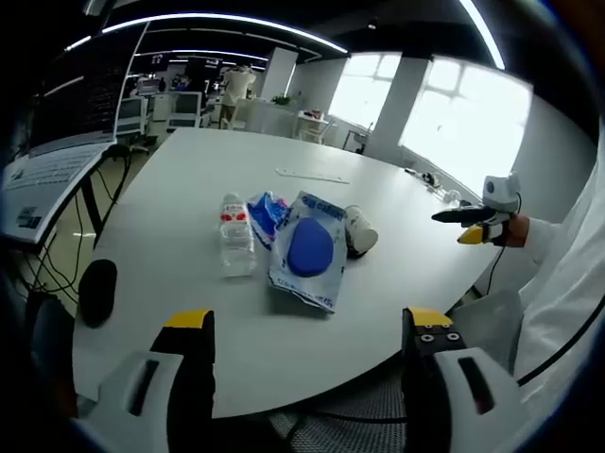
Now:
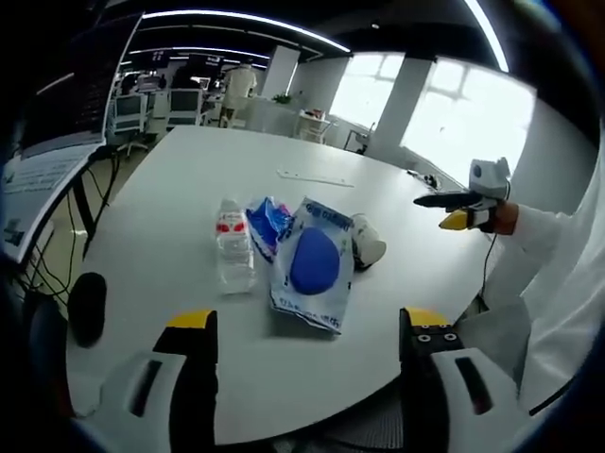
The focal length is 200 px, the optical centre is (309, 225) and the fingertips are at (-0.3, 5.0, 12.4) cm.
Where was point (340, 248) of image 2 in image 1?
[334, 236]
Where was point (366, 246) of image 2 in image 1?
[358, 235]
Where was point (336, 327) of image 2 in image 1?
[329, 307]
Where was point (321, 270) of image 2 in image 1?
[316, 255]
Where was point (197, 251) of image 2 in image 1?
[200, 243]
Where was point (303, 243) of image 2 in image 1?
[299, 231]
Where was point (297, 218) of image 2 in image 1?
[293, 209]
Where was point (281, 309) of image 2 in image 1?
[278, 287]
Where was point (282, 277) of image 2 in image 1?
[279, 261]
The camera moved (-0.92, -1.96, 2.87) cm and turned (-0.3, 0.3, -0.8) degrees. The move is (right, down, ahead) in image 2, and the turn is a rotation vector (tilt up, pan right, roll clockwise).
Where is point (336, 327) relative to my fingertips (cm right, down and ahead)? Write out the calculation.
Match in image 1: (329, 307)
Lens distortion: too large to triangulate
Estimated depth ≈ 23.8 cm
Right of the camera ≈ 3.6 cm
Down from the camera ≈ 13.6 cm
From the fingertips = (right, down, depth) - fingertips = (3.6, 13.6, 23.8) - (-0.3, 5.0, 12.4) = (3.9, 8.6, 11.4) cm
Would closing now pinch that exact spot? no
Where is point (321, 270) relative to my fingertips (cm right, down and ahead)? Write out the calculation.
Match in image 1: (316, 255)
Lens distortion: small
With the camera's turn undone = (316, 255) rotated by (0.3, -0.3, 0.8) degrees = (315, 254)
Disparity in y = 254 - 270 = -16 px
Pixels from centre = 254 - 225 = 29 px
Depth = (focal length * move down - pixels from centre * move ahead) / disparity = (200 * (-1.96) - 29 * 2.87) / (-16) = (-392 - 83.23) / (-16) = -475.23 / (-16) = 29.7 cm
Right of the camera ≈ 1.9 cm
Down from the camera ≈ 6.9 cm
From the fingertips = (right, down, depth) - fingertips = (1.9, 6.9, 29.7) - (-0.3, 5.0, 12.4) = (2.2, 1.9, 17.3) cm
Would closing now pinch that exact spot? no
